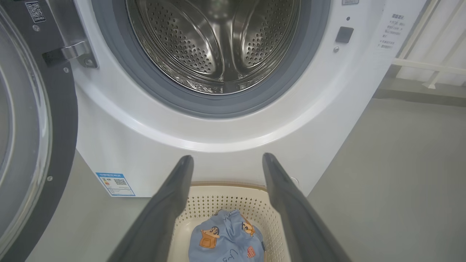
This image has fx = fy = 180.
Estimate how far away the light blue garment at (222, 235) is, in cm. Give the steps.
Physical size: about 15.8 cm
Opposite edges: (191, 235), (262, 235)
Size in the image = 262 - 191 = 71 px
Depth = focal length * physical size / size in the image = 180 * 15.8 / 71 = 40.1 cm
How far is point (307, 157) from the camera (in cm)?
42.3
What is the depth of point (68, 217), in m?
0.467
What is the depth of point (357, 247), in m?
0.472
